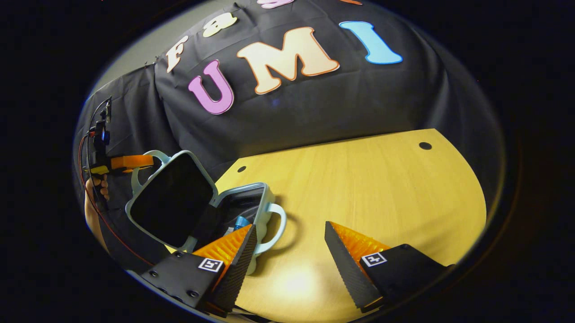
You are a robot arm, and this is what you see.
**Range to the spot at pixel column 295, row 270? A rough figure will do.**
24cm

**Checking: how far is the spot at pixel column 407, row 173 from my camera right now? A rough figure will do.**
33cm

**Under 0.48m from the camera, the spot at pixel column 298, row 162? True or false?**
false

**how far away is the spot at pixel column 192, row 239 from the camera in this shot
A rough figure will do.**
29cm

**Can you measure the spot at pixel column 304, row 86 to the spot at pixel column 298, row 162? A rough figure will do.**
36cm

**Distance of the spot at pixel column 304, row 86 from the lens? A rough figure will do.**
50cm

